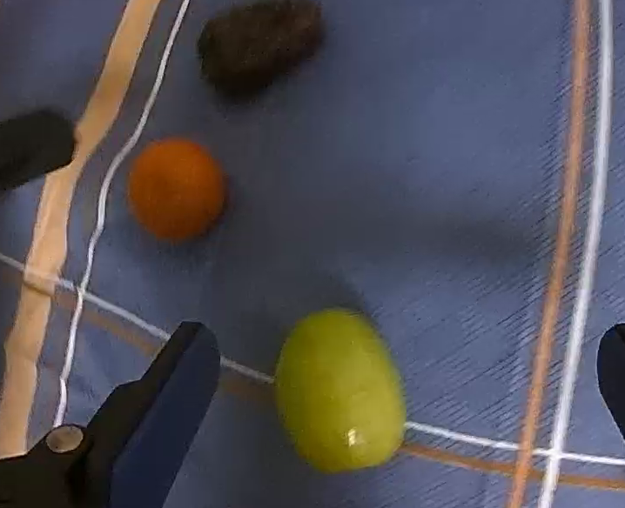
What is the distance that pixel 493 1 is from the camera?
18.7 cm

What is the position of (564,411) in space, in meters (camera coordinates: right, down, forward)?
(0.075, 0.051, 0.146)

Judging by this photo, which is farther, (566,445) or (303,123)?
(303,123)

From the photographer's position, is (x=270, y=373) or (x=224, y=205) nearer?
(x=270, y=373)

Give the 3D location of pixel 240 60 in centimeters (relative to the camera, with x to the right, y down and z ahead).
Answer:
(-3.0, -7.5, 20.0)

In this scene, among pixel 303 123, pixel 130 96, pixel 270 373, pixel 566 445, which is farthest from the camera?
pixel 130 96

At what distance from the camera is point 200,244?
20.6cm

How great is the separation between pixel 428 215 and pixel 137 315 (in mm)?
122

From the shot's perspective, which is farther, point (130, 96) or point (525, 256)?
point (130, 96)

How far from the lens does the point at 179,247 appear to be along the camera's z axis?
8.25 inches

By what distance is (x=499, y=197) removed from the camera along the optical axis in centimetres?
16.9

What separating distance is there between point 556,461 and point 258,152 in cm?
15.6

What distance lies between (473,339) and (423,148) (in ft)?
0.228

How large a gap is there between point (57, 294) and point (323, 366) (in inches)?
5.80

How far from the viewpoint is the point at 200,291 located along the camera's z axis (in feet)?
0.661

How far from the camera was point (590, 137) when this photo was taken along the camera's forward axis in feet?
0.530

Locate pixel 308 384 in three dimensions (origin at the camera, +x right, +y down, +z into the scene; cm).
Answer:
(-0.2, 3.6, 14.6)

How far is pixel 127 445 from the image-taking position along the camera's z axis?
7.9cm

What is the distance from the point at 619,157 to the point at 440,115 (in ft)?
0.218

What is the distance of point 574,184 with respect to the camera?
0.527 ft

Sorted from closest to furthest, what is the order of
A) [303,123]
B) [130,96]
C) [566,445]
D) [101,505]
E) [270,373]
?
[101,505] < [566,445] < [270,373] < [303,123] < [130,96]

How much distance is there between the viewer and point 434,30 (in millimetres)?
194

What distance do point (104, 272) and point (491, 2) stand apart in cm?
19.9
